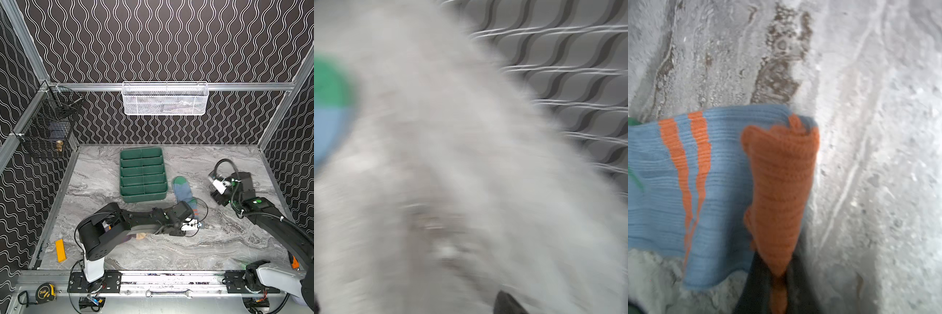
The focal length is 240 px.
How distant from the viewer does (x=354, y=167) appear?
0.782 ft

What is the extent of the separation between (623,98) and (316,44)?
0.46 metres

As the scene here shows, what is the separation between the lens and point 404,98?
311mm

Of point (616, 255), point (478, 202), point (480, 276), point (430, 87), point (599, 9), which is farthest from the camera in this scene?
point (616, 255)

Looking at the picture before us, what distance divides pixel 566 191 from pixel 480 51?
257mm

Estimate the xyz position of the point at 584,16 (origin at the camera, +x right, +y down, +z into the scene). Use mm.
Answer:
(155, -189, 420)

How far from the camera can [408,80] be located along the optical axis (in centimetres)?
32.7

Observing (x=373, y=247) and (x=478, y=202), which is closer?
(x=373, y=247)

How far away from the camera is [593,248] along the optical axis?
425mm

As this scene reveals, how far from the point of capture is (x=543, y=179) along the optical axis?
1.371ft

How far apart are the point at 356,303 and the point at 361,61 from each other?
0.26 meters

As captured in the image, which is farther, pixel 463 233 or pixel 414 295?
pixel 463 233

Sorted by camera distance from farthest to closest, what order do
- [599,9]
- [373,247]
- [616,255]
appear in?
[616,255]
[599,9]
[373,247]

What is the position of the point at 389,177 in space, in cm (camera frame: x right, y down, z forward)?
(-9.1, 2.1, 25.9)

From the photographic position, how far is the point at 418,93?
327mm

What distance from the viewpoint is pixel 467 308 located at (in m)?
0.26

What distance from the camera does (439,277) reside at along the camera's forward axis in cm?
25.4

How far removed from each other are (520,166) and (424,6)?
0.931 feet

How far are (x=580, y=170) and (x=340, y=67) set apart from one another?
1.376 ft

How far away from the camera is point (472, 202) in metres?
0.32

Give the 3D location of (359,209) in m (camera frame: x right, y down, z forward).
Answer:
(-0.112, 0.050, 0.226)

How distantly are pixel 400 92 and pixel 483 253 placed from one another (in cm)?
21.5

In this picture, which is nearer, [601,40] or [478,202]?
[478,202]
